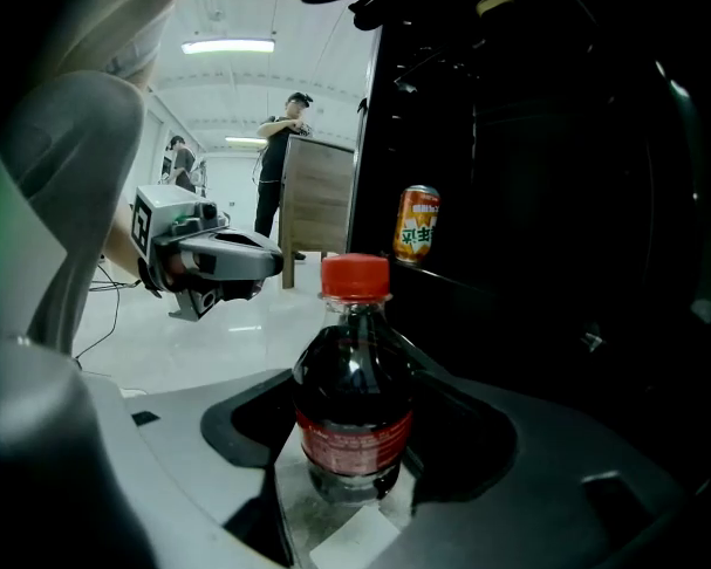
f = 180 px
orange can (x, y):
(416, 226)
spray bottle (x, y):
No spray bottle visible.
the surface at (356, 269) depth value:
9.3 cm.
